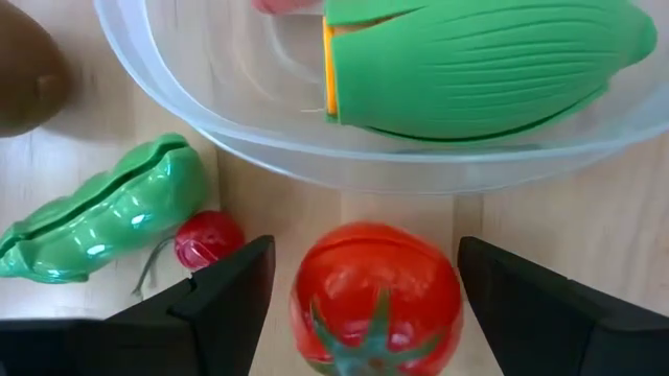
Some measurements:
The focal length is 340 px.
If a person has spotted the red tomato at (376,298), is looking rightward in the picture the right advice for finding the green pea pod at (105,218)?
=> No
As a shutter curtain closes across the frame starting from the right, which is hidden last, the green pea pod at (105,218) or the red tomato at (376,298)?
=> The green pea pod
